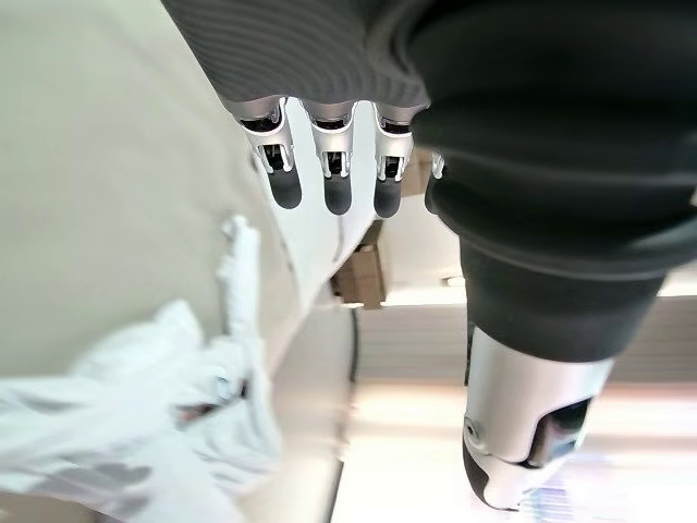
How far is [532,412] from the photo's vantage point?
0.063 meters

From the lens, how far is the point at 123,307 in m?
0.320

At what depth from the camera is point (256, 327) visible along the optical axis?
476 millimetres

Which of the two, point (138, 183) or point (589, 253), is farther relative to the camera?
point (138, 183)

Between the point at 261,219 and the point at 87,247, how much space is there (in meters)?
0.269

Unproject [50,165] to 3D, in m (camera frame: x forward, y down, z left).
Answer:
(0.266, -0.090, 0.245)

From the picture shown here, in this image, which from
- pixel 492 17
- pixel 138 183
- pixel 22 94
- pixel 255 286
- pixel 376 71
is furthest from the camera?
pixel 255 286

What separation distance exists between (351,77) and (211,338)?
0.409m

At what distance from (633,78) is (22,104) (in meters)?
0.367

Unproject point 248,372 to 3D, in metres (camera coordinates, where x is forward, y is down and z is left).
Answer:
(0.415, 0.113, 0.137)

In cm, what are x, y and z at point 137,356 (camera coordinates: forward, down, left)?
(31.0, 7.1, 20.4)

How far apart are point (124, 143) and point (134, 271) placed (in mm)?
122

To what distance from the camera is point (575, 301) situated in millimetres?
51

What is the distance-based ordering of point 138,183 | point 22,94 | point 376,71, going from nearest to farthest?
point 376,71 → point 22,94 → point 138,183

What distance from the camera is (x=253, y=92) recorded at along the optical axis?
87 millimetres

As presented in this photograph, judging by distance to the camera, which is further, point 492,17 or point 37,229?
point 37,229

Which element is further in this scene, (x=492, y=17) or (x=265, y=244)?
(x=265, y=244)

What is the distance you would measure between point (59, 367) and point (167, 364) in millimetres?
80

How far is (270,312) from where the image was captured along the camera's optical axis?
0.558 meters

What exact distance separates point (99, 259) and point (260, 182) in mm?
286

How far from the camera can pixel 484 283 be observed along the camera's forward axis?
60 millimetres

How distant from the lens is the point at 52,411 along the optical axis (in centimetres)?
24.6

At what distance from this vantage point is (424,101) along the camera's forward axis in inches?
3.08
